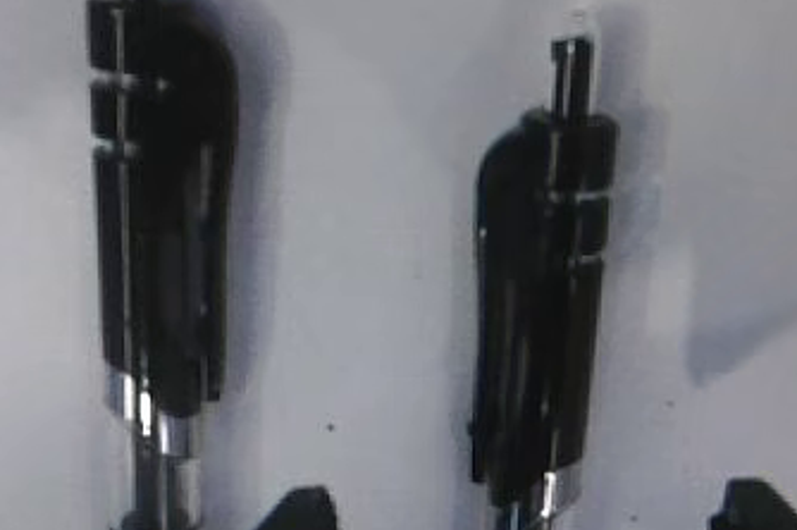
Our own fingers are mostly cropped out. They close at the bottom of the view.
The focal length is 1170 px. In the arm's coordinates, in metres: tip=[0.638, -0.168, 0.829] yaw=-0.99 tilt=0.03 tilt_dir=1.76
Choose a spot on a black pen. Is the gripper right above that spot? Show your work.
Black pen: at (542, 180)
Spot straight below the gripper: (519, 404)
Error right in the picture ~ 0.003 m
Error up in the picture ~ 0.028 m
Picture right, in the arm's axes = (cos(yaw), sin(yaw)) = (cos(-0.99), sin(-0.99)) = (0.549, -0.836)
Picture up, in the arm's axes = (-sin(yaw), cos(yaw)) = (0.836, 0.549)
Move = error right * picture right + error up * picture up = 0.003 * (0.549, -0.836) + 0.028 * (0.836, 0.549) = (0.025, 0.013) m
Goal = tip + move = (0.638, -0.168) + (0.025, 0.013) = (0.663, -0.155) m
Distance to move = sqrt(0.025**2 + 0.013**2) = 0.028 m
Lined up (within 0.02 m)? 0.028 >= 0.02, so no
